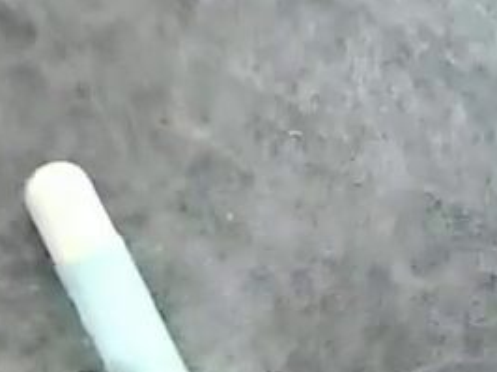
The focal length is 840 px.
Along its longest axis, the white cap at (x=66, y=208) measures 0.02m.
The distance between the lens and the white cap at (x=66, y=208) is 0.15m.
